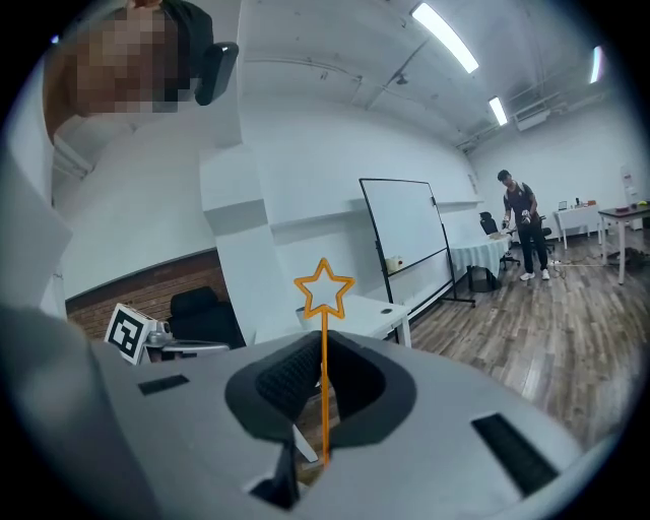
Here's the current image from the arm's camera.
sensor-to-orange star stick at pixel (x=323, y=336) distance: 0.10m
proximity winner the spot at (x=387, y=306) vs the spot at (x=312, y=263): the spot at (x=387, y=306)
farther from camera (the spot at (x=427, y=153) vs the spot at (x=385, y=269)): the spot at (x=427, y=153)
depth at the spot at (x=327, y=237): 1.44m
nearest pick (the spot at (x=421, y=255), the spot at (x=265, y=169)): the spot at (x=265, y=169)
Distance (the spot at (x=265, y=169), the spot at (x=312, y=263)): 0.92m
